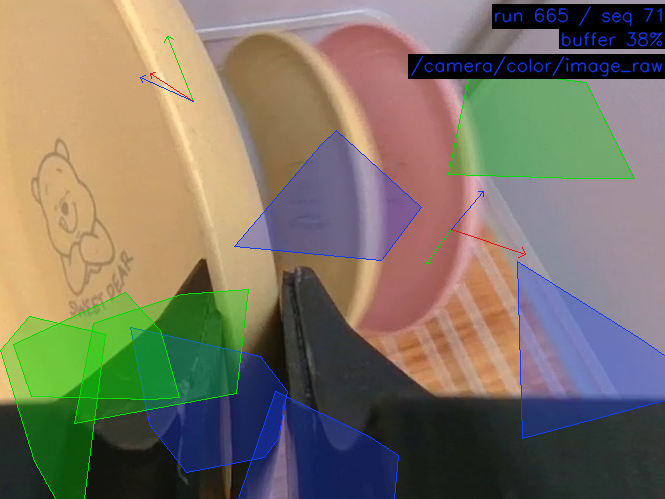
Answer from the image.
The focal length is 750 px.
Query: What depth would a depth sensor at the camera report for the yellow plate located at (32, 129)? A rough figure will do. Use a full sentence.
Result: The z-distance from the camera to the yellow plate located at (32, 129) is 195 millimetres.
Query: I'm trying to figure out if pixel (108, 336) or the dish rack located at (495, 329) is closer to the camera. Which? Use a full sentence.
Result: In the depth comparison of pixel (108, 336) and the dish rack located at (495, 329), the closer one is pixel (108, 336).
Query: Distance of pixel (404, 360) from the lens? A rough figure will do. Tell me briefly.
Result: The camera depth at pixel (404, 360) is 550 millimetres.
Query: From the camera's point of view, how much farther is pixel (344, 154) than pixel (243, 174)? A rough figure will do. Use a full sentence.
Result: Along the optical axis, pixel (344, 154) lies beyond pixel (243, 174) by 267 millimetres.
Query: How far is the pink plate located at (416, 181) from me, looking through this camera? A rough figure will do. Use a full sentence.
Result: The camera's distance to the pink plate located at (416, 181) comes out to 460 millimetres.
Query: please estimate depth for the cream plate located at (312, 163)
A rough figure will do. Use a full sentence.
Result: In this image, the depth of the cream plate located at (312, 163) is roughly 419 millimetres.
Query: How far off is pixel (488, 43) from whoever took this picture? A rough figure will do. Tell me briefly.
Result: Pixel (488, 43) is at a depth of 622 millimetres.
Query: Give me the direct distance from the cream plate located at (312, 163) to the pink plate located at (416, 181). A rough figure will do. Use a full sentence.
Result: Going straight from the cream plate located at (312, 163) to the pink plate located at (416, 181) covers 74 millimetres.
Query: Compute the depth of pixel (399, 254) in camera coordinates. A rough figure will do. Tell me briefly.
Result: In camera coordinates, pixel (399, 254) has a depth of 476 millimetres.
